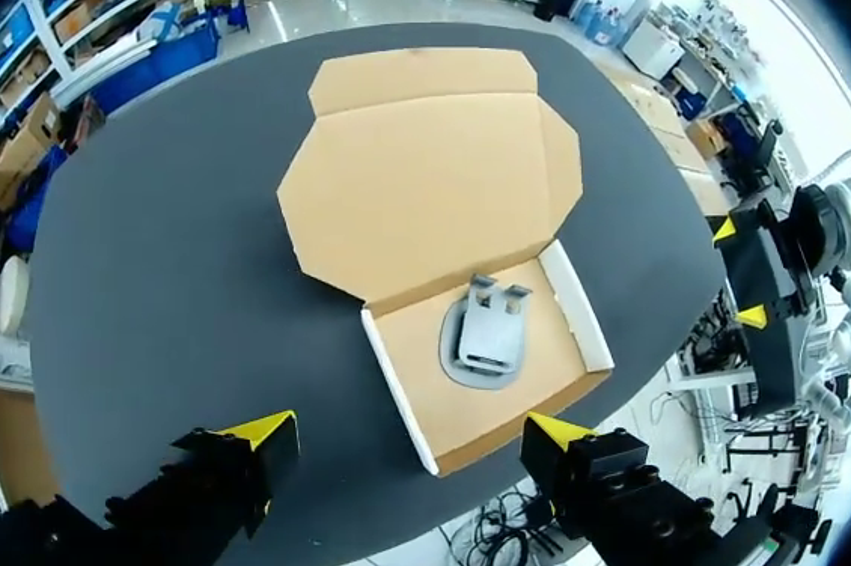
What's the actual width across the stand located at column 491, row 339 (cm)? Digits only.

7.5

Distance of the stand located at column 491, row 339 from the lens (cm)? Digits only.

26.2

